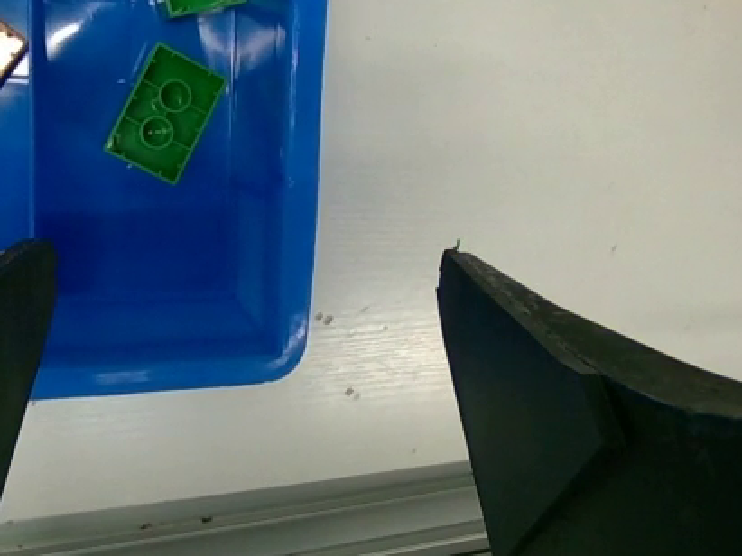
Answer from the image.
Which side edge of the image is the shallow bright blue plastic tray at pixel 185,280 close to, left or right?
Left
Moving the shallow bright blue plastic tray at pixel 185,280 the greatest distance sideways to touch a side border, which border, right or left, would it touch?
Right
